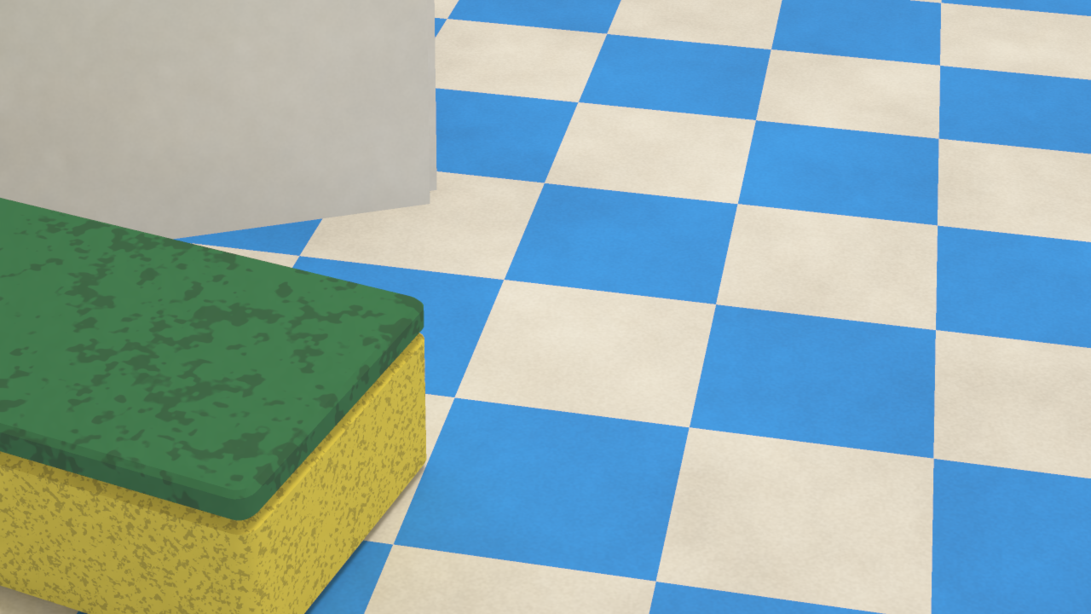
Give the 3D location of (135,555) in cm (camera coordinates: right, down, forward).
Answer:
(-6.7, 4.1, 29.5)

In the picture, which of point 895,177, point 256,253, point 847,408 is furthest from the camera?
point 895,177

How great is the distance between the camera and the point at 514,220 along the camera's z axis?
17.00 inches

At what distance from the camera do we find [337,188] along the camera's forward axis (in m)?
0.428

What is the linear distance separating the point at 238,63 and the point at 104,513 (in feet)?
0.465

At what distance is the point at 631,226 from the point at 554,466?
0.098 meters

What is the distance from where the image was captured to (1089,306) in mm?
403

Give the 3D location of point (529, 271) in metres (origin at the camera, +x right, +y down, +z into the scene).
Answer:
(-0.004, -0.008, 0.411)

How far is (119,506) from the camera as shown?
29.0 centimetres

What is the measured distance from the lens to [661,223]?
43.2cm

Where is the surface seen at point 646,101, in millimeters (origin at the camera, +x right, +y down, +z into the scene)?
(27, -56, 490)

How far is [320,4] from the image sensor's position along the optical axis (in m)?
0.403

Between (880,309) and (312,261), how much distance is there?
0.129m

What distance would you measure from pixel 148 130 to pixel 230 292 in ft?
0.295

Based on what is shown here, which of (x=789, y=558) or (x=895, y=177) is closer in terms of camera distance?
(x=789, y=558)

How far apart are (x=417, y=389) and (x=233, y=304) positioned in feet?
0.121

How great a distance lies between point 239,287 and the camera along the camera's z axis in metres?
0.331

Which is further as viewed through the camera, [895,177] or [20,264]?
[895,177]

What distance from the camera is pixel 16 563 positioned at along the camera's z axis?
1.010ft

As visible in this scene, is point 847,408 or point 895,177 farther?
point 895,177

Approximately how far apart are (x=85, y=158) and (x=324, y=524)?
0.136 meters

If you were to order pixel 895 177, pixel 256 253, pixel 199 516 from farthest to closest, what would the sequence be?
pixel 895 177 → pixel 256 253 → pixel 199 516

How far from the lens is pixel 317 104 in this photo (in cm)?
41.5
